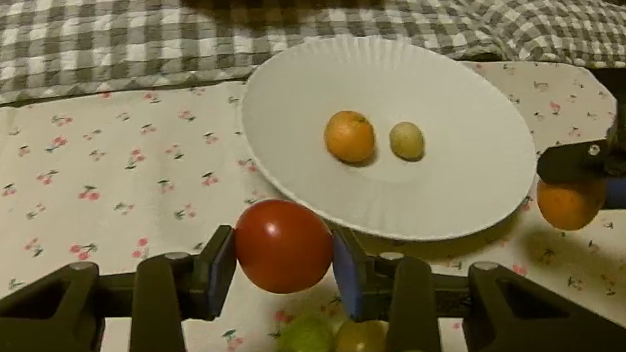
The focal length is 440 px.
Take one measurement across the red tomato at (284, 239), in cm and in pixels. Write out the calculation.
Physical size ≈ 3.3 cm
Edges: (284, 201), (284, 293)
Apparent size = 293 - 201 = 92 px
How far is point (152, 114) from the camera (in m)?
0.336
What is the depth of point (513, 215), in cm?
27.6
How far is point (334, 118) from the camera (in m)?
0.299
